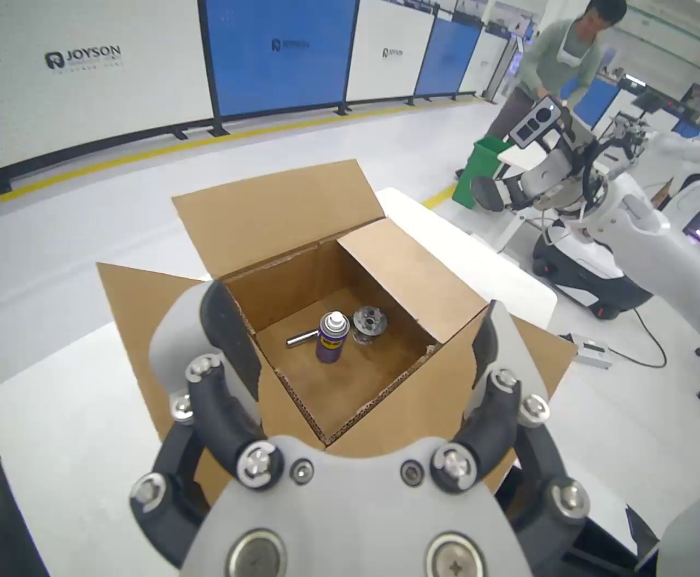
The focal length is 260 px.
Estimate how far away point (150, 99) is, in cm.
173.8
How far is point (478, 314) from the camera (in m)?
0.376
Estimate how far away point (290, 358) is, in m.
0.446
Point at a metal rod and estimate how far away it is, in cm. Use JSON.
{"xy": [301, 338], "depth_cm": 46.0}
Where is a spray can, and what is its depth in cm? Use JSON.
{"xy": [333, 338], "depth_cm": 37.7}
